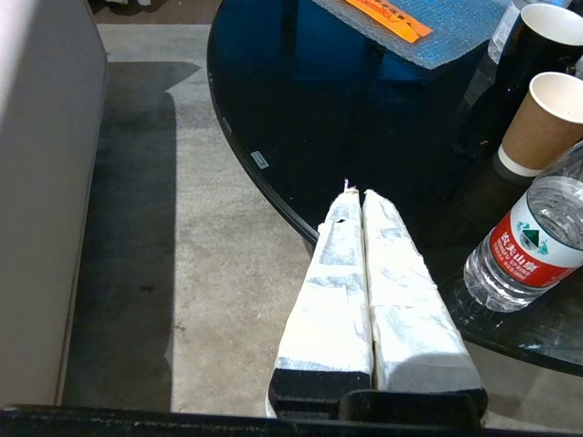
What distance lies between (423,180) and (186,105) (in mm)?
864

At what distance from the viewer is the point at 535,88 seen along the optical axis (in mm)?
395

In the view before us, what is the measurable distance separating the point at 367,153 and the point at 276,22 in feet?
0.928

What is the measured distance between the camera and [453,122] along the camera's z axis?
495 millimetres

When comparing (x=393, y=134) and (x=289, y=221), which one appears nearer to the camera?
(x=289, y=221)

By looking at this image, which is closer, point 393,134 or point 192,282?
point 393,134

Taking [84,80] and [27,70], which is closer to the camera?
[27,70]

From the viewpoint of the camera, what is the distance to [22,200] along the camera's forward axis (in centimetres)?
50.2

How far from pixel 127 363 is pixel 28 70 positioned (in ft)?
1.619

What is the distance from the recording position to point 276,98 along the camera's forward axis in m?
0.498

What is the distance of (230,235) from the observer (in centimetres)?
88.8

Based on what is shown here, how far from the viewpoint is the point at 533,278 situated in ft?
0.926

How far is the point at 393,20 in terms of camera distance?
0.605m

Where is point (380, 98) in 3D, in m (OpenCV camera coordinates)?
(0.117, -0.159, 0.514)

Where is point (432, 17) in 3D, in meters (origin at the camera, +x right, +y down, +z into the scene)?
(0.231, -0.330, 0.633)

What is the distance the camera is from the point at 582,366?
32.1 cm

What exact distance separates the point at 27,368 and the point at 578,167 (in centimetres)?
57.8

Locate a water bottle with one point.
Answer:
(565, 212)
